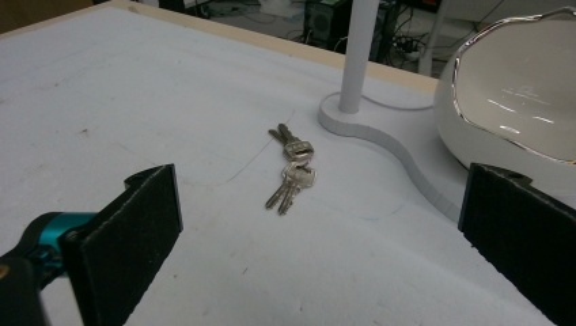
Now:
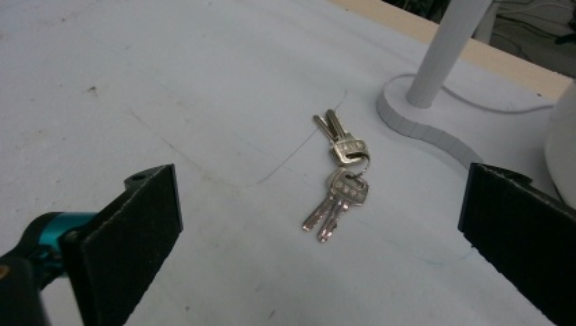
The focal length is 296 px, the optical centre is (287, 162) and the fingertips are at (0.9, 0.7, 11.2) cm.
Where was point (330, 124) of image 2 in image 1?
[282, 133]
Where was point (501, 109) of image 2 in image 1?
[412, 107]
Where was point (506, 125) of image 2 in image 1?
[417, 118]
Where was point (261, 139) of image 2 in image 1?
[228, 150]
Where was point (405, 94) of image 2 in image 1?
[337, 105]
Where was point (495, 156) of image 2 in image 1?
[409, 139]
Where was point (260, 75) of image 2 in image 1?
[223, 107]
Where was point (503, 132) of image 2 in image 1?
[416, 123]
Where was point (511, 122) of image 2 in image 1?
[420, 116]
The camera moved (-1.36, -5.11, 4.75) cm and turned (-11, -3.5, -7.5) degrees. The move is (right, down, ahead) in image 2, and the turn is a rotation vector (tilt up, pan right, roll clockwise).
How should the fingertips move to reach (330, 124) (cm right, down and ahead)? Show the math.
Same point in image 1: (282, 133)
Lens distortion: small
Without the rotation = (282, 133) rotated by (11, 3.5, 7.5) degrees = (308, 75)
Shift in y = 75 − 124 = -49 px
Pixels from centre = 75 − 162 = -87 px
Depth = (focal length × move down − pixels from centre × move ahead) ÷ shift = (296 × (-5.11) − (-87) × 4.75) ÷ (-49) = (-1512.56 − (-413.25)) ÷ (-49) = -1099.31 ÷ (-49) = 22.4 cm
Right of the camera = (x − centre x) × depth ÷ focal length = (330 − 287) × 22.4 ÷ 296 = 3.3 cm
Down from the camera = (y − centre y) × depth ÷ focal length = (124 − 162) × 22.4 ÷ 296 = -2.9 cm
Offset = (right, down, depth) − fingertips = (3.3, -2.9, 22.4) − (0.9, 0.7, 11.2) = (2.4, -3.6, 11.2) cm
Between the fingers? no
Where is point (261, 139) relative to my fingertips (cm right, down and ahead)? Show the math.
Same point in image 1: (228, 150)
Lens distortion: small
Without the rotation = (228, 150) rotated by (11, 3.5, 7.5) degrees = (251, 86)
Shift in y = 86 − 139 = -53 px
Pixels from centre = 86 − 162 = -76 px
Depth = (focal length × move down − pixels from centre × move ahead) ÷ shift = (296 × (-5.11) − (-76) × 4.75) ÷ (-53) = (-1512.56 − (-361)) ÷ (-53) = -1151.56 ÷ (-53) = 21.7 cm
Right of the camera = (x − centre x) × depth ÷ focal length = (261 − 287) × 21.7 ÷ 296 = -1.9 cm
Down from the camera = (y − centre y) × depth ÷ focal length = (139 − 162) × 21.7 ÷ 296 = -1.7 cm
Offset = (right, down, depth) − fingertips = (-1.9, -1.7, 21.7) − (0.9, 0.7, 11.2) = (-2.8, -2.4, 10.5) cm
Between the fingers? no
